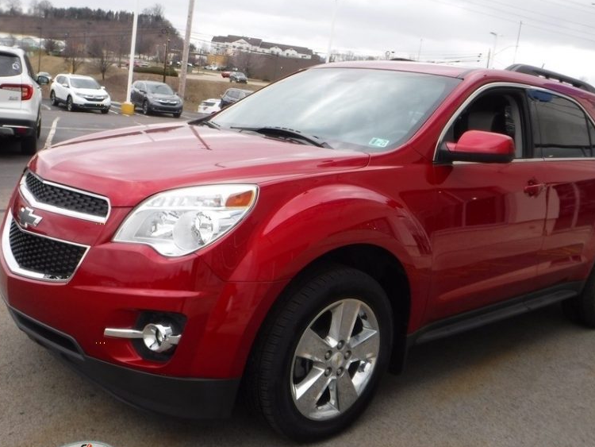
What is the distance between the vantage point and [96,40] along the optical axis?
6551 centimetres

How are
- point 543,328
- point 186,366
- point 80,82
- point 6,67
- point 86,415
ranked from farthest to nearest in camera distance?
point 80,82 → point 6,67 → point 543,328 → point 86,415 → point 186,366

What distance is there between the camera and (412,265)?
3219 mm

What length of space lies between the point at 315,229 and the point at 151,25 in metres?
62.2

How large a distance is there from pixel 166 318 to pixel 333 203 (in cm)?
84

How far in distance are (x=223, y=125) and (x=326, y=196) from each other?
1.38 metres

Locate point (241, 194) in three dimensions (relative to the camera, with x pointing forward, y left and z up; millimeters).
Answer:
(2664, 219, 115)

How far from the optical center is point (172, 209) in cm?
260

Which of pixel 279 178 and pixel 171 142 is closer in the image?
pixel 279 178

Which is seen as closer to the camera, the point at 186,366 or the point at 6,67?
the point at 186,366

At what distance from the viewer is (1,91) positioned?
10.2 metres

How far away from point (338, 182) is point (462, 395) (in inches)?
59.5

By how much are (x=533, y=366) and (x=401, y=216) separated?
5.76ft

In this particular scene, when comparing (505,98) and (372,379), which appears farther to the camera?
(505,98)

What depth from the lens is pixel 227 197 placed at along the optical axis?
2648mm

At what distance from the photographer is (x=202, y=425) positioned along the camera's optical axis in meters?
3.09

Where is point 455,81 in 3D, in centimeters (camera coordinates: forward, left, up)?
(375, -88, 79)

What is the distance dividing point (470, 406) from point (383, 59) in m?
2.29

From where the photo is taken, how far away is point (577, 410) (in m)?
3.62

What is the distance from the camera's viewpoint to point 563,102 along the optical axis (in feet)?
14.8

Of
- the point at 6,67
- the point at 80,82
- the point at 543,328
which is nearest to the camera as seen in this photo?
the point at 543,328

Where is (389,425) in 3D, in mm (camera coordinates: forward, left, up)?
(3247, -448, -980)

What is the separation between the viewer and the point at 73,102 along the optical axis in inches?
1071
